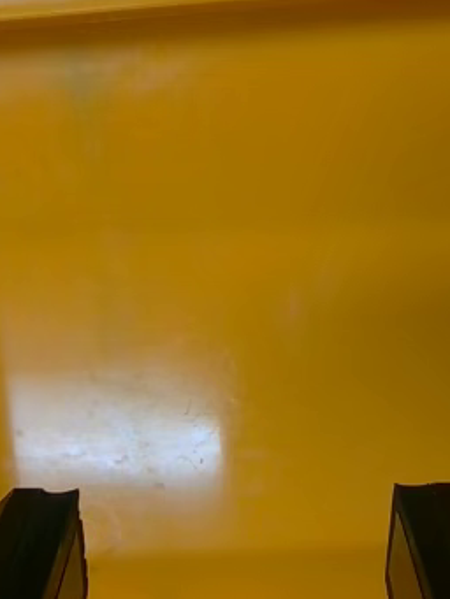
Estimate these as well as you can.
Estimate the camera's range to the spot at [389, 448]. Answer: 292 millimetres
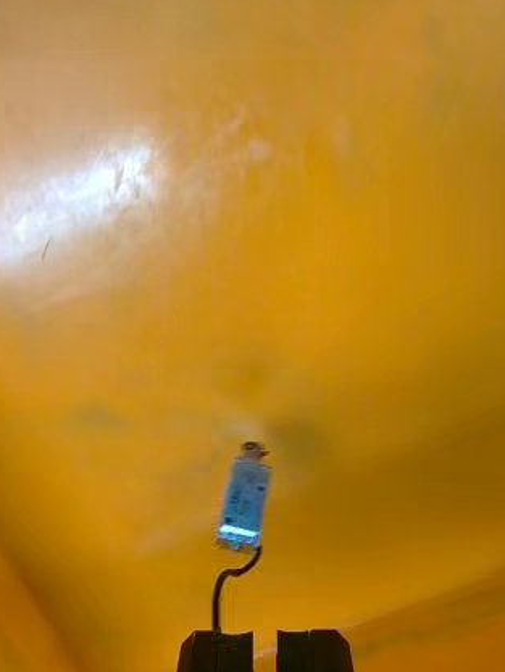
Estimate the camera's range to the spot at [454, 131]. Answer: 160 millimetres
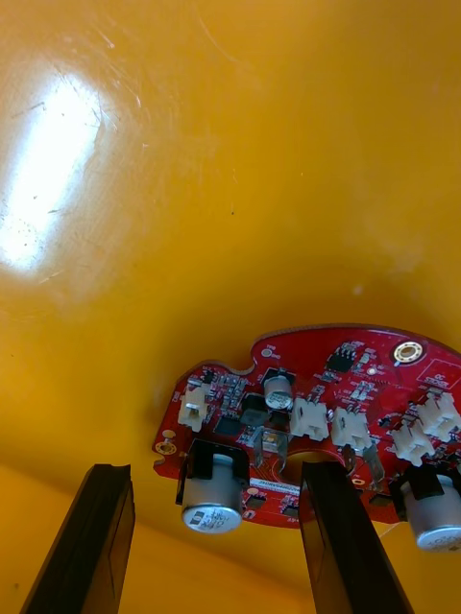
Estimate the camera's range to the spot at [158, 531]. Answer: 134 millimetres
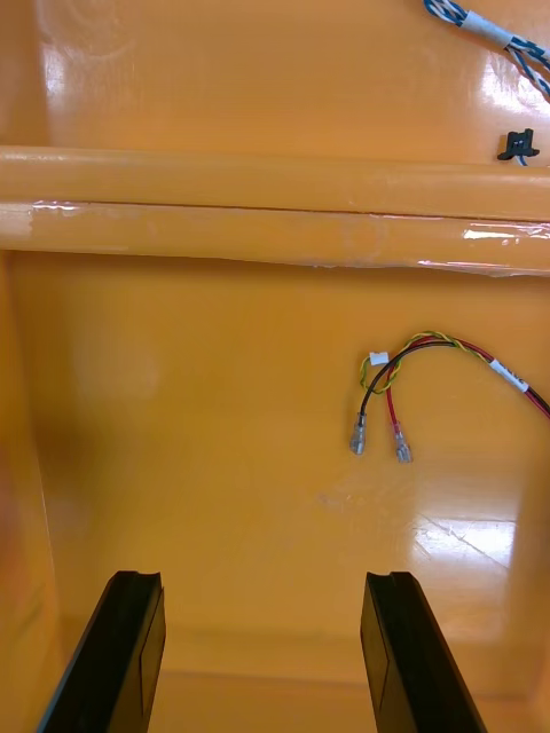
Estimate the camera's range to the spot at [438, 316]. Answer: 210 millimetres
